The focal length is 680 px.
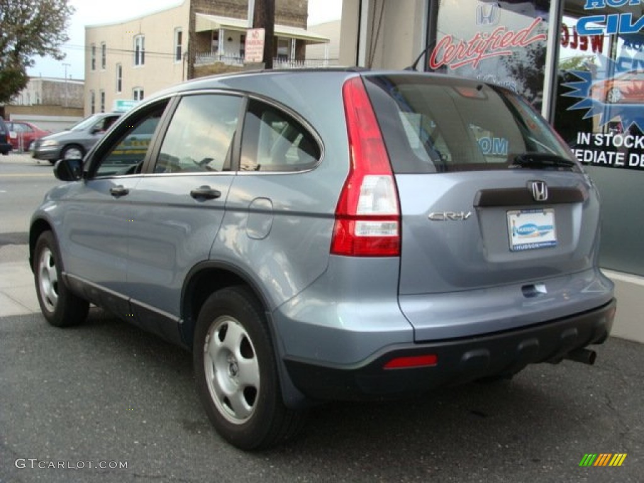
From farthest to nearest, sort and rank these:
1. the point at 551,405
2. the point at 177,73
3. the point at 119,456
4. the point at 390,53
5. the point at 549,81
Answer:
1. the point at 177,73
2. the point at 390,53
3. the point at 549,81
4. the point at 551,405
5. the point at 119,456

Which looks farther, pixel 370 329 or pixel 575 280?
pixel 575 280

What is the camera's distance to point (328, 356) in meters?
2.77

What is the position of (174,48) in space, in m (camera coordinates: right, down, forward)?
(-8.05, -10.52, 37.31)

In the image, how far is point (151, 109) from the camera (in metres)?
4.34

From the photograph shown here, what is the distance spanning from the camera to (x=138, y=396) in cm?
402

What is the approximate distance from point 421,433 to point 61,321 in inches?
119

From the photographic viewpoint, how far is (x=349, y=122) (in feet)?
9.56

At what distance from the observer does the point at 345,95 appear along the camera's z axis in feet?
9.82

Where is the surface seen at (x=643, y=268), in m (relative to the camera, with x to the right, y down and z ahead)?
(2.66, 0.22, 5.67)

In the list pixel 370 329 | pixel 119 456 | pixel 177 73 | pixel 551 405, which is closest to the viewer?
pixel 370 329

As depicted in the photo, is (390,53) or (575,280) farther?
(390,53)

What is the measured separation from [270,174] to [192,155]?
0.81m

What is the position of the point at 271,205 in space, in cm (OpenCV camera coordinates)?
(-23, -16, 308)

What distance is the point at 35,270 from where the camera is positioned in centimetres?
556

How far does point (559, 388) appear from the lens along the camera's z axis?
4.37m

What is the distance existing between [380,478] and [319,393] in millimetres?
589

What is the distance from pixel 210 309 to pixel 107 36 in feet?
147

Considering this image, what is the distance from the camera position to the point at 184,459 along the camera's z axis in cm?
328

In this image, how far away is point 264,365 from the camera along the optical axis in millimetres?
3047

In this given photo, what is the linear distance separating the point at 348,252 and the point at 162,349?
2602 millimetres

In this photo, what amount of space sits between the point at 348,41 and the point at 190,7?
1181 inches

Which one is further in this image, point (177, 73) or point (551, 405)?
point (177, 73)
